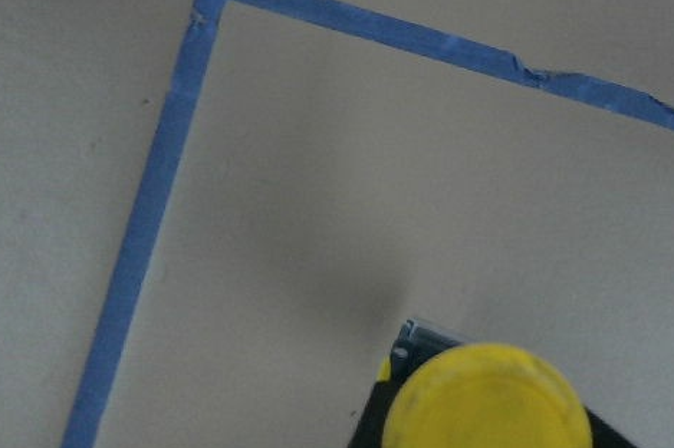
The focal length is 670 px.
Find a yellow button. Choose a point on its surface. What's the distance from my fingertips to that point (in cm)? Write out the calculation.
Where the fingertips would meet: pixel (470, 420), depth ≈ 16.0 cm
Yellow button: pixel (486, 431), depth ≈ 11.5 cm
Ahead = object depth − fingertip depth = 11.5 − 16.0 = -4.5 cm
Right of the fingertips ≈ 0.0 cm
Down from the fingertips ≈ -1.4 cm
Straight-line distance = √(ahead² + right² + down²) = √((-4.5)² + 0.0² + (-1.4)²) = 4.7 cm
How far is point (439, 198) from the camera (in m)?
0.23
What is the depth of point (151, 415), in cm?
21.8
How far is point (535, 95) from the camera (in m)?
0.23
